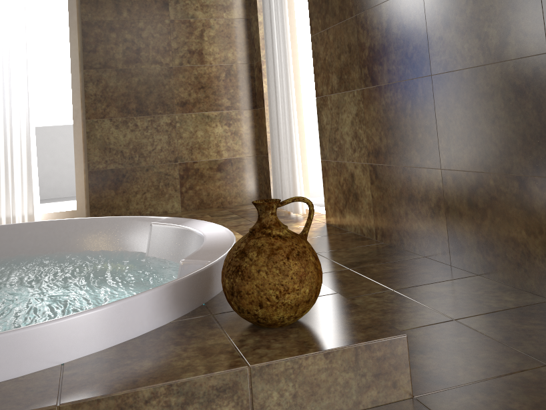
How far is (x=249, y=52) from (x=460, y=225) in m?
2.65

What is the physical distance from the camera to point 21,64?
386 cm

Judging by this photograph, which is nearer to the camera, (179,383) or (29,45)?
(179,383)

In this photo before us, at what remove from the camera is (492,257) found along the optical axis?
2015mm

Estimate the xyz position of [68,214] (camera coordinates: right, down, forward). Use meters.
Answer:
(-1.45, 0.06, 4.18)

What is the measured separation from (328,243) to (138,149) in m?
1.91

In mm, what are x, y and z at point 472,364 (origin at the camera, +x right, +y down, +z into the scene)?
(445, 345, 1409)

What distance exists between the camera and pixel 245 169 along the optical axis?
14.6ft

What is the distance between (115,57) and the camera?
405 cm

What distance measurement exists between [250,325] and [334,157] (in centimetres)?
187

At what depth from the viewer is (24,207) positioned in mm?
3951

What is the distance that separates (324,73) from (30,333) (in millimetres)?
2267

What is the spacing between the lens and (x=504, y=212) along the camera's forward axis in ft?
6.28

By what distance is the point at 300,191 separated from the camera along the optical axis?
3606mm

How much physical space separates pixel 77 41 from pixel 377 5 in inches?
98.2

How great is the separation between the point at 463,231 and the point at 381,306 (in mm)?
501

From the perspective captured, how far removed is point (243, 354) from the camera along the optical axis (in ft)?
4.00

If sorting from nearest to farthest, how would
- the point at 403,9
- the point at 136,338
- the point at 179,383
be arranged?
the point at 179,383, the point at 136,338, the point at 403,9

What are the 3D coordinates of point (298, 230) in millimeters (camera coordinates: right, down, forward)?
(135, 128, 3233)

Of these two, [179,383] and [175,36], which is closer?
[179,383]

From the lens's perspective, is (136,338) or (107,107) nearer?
(136,338)

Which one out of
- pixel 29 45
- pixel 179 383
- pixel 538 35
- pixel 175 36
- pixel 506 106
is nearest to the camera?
pixel 179 383

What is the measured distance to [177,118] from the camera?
13.9 ft
